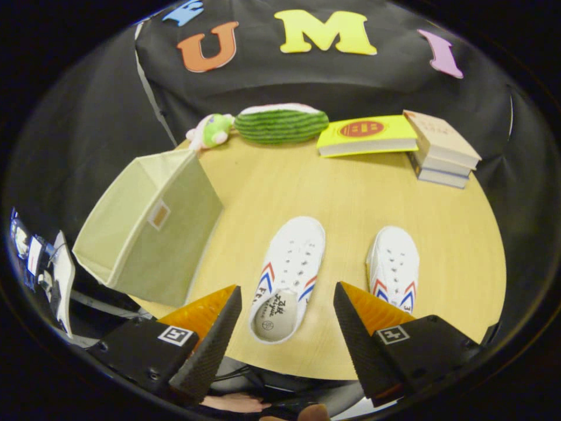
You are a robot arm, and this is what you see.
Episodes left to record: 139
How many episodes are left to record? There are 139 episodes left to record.
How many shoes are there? Two shoes
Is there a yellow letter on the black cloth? Yes, there is a yellow letter M on the black cloth.
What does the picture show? A wide-angle view from a gripper shows a wooden table with a pair of shoes, a fabric box, books and a few toys, with colorful letters on a dark cloth behind.
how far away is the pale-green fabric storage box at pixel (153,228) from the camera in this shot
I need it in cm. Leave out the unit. 22.1
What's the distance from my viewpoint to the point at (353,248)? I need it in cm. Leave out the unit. 30.6
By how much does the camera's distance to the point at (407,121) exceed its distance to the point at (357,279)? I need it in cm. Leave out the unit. 12.0
